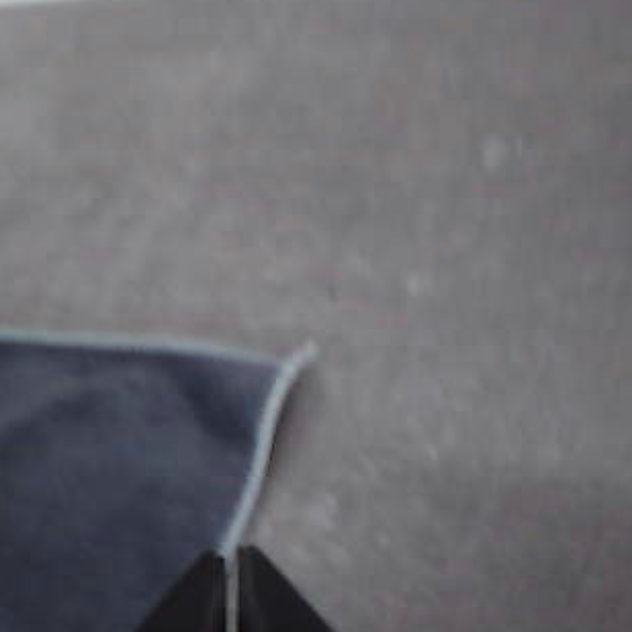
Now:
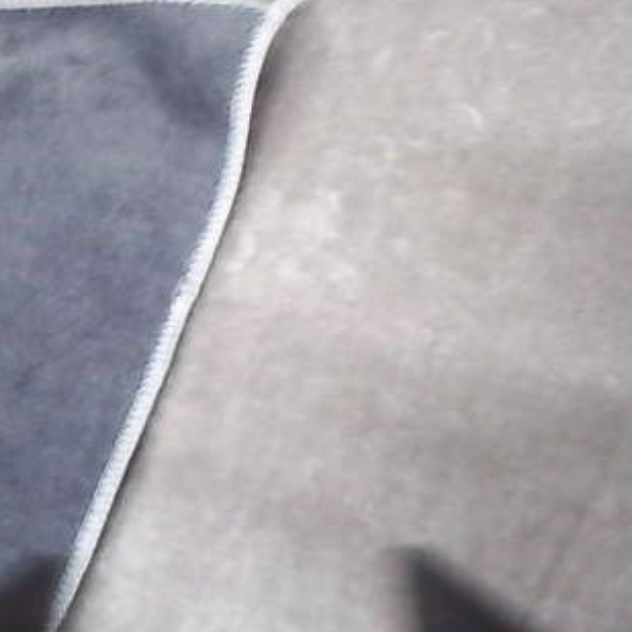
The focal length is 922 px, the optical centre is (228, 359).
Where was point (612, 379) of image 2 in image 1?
out of view
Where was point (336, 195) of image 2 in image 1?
[333, 499]
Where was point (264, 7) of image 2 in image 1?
[281, 363]
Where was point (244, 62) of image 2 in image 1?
[267, 401]
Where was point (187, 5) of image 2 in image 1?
[220, 356]
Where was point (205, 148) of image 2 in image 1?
[235, 458]
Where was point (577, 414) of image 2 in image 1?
out of view
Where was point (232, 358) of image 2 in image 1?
hidden
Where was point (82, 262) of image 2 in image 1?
[134, 539]
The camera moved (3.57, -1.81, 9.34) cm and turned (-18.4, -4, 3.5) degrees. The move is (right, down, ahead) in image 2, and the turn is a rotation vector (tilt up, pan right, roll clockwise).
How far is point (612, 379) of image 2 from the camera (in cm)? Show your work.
In image 1: out of view, so can't triangulate
Depth by eye ≈ 21.8 cm
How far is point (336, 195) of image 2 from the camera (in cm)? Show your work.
In image 1: (333, 499)
Lens distortion: small
Corrected for the turn = (333, 499) rotated by (18.4, 4, -3.5) degrees = (399, 191)
Disparity in x = 399 − 336 = 63 px
Pixels from centre = 399 − 228 = 171 px
Depth = (focal length × move right − pixels from centre × move ahead) ÷ disparity = (922 × 3.57 − 171 × 9.34) ÷ 63 = (3291.54 − 1597.14) ÷ 63 = 1694.4 ÷ 63 = 26.9 cm
